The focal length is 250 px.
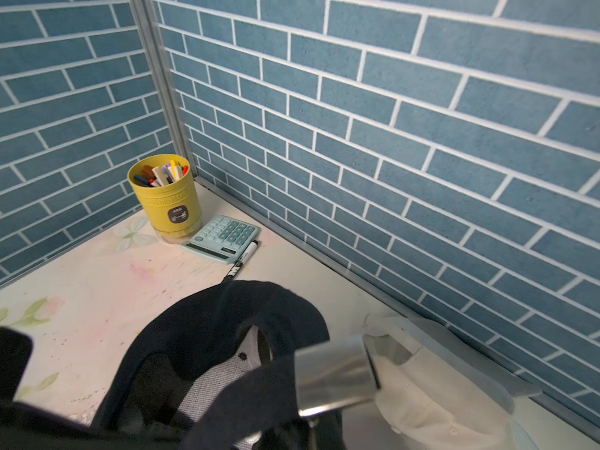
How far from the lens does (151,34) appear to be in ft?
1.83

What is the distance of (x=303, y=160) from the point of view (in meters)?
0.50

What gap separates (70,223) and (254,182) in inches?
18.04

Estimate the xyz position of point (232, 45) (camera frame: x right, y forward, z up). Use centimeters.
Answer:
(-12.3, 46.4, 30.2)

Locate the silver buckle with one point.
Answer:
(334,374)

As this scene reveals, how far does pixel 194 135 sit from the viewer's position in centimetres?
69.0

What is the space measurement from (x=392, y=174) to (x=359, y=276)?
249 mm

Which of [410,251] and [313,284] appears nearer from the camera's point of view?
[410,251]

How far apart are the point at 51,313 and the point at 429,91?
71.3 cm

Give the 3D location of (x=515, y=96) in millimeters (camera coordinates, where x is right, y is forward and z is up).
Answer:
(228, 279, 127)

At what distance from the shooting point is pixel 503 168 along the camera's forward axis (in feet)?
1.04

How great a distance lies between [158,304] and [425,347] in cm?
46.8

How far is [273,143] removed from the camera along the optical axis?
1.731ft

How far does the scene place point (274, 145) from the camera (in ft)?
1.73

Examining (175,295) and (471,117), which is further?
(175,295)

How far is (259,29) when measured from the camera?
16.30 inches

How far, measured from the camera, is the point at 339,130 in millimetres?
421

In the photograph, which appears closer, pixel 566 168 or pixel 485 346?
pixel 566 168
